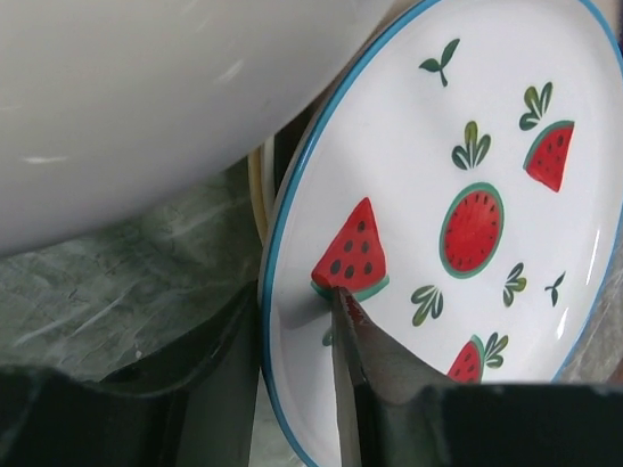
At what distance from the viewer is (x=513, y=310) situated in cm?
22.8

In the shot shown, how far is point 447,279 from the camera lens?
0.639ft

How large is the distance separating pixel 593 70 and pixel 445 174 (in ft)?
0.299

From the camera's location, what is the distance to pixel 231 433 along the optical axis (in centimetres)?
9.3

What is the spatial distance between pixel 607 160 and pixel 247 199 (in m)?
0.184

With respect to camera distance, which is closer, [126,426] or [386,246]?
[126,426]

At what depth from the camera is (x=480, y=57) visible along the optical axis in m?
0.166

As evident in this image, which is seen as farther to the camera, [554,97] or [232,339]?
[554,97]

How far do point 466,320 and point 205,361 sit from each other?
0.516 ft

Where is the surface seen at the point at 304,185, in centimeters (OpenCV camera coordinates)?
(-0.2, -1.5, 13.6)

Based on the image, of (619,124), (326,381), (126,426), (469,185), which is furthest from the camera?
(619,124)

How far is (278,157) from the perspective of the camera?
0.143 metres

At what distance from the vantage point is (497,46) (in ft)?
0.549

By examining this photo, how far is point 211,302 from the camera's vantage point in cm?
17.5

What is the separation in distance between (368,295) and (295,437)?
0.057 meters

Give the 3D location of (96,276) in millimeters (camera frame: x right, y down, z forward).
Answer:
(-72, 14, 149)

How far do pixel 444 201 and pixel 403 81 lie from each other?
0.177 ft

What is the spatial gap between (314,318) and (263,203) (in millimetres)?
43

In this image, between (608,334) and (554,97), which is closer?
(554,97)

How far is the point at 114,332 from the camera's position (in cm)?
15.7

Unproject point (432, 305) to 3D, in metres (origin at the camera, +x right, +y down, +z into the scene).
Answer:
(0.053, 0.032, 0.193)

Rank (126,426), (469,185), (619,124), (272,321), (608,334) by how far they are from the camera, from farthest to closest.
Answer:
(608,334) > (619,124) > (469,185) > (272,321) > (126,426)

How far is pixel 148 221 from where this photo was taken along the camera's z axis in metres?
0.154
